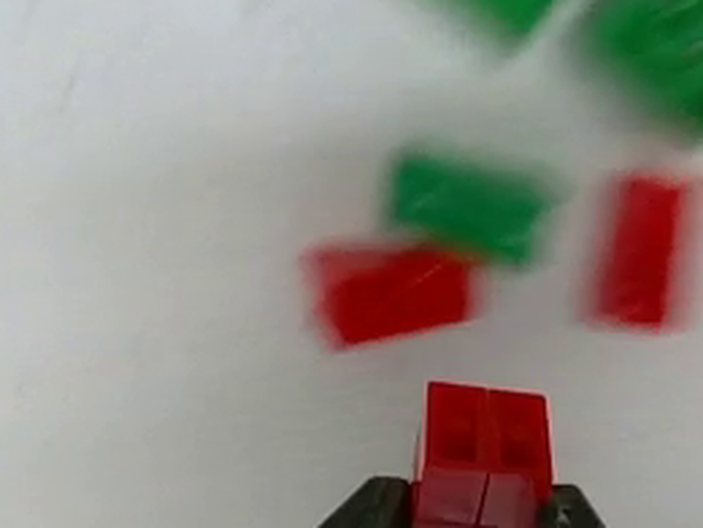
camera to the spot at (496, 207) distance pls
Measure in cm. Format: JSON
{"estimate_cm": 22.0}

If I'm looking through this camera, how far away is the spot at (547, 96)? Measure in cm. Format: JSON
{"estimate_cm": 22.2}

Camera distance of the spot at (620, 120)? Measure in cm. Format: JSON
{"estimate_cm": 22.3}

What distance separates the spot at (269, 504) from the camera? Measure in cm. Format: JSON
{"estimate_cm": 25.8}

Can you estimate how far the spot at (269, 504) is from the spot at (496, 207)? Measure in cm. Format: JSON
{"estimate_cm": 9.4}

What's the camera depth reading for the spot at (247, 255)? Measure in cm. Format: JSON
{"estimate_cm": 23.6}

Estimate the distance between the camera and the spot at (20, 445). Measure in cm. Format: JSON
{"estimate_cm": 25.4}

